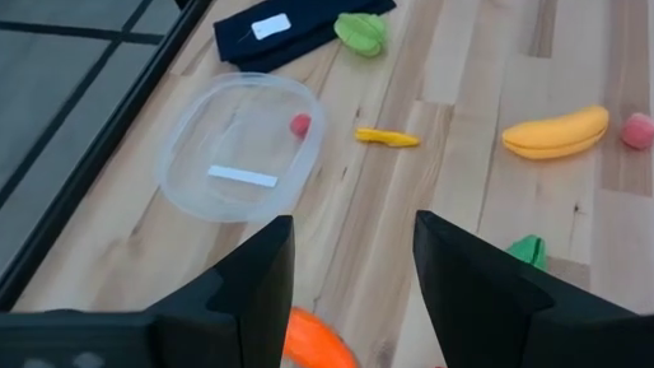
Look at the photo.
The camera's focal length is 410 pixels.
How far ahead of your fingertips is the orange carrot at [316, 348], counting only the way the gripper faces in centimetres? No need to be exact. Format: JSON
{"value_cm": 16}
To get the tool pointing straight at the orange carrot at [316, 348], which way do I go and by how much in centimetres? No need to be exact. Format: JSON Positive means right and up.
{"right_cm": -1, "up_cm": -19}
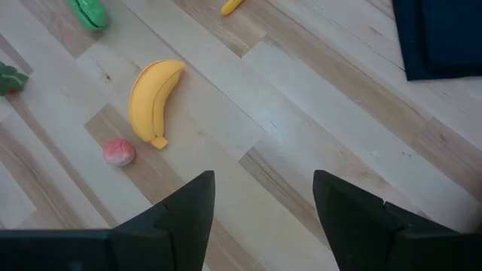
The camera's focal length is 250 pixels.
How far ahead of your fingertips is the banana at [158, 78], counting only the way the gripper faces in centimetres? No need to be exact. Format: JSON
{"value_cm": 16}
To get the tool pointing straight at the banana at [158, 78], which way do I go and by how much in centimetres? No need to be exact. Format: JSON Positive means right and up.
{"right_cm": -9, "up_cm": 2}
